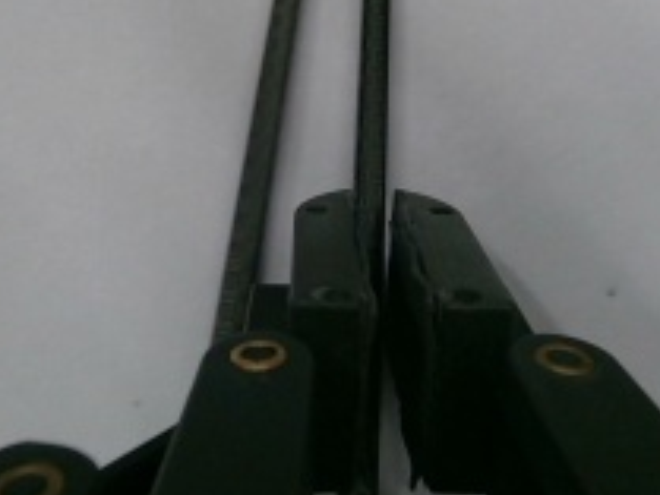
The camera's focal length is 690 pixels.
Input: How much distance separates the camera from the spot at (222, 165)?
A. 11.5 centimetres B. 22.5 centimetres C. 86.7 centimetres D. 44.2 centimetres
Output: A. 11.5 centimetres
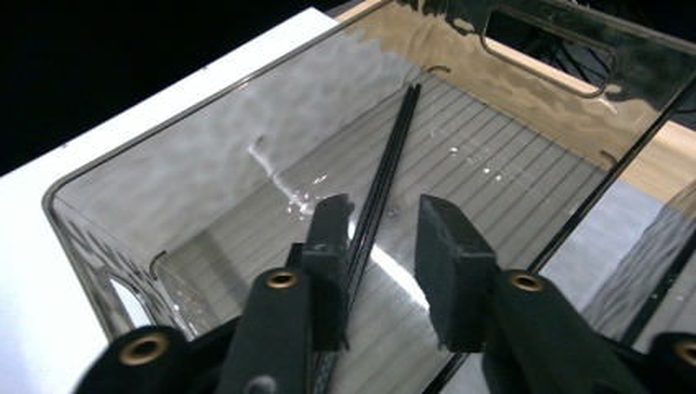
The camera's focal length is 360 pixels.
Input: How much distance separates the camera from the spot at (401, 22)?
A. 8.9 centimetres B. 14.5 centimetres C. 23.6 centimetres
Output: C. 23.6 centimetres
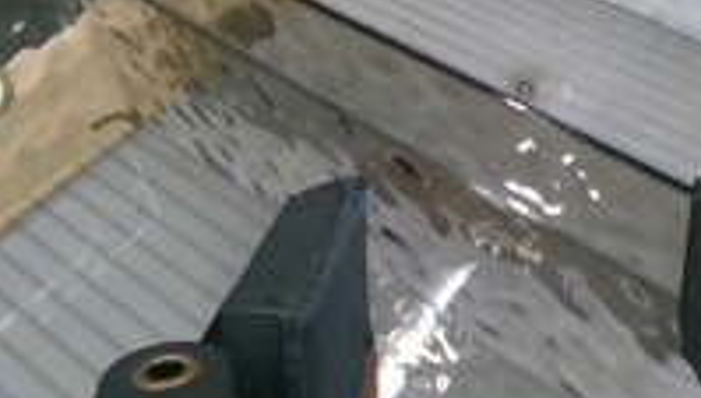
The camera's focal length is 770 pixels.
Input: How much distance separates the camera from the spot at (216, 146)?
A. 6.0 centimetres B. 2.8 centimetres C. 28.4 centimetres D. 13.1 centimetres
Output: C. 28.4 centimetres
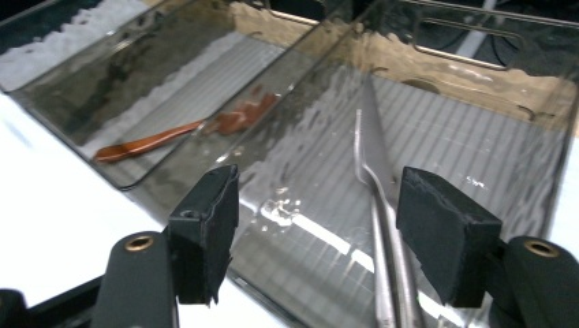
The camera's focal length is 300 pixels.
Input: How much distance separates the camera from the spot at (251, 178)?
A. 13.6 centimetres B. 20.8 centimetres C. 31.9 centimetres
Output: B. 20.8 centimetres
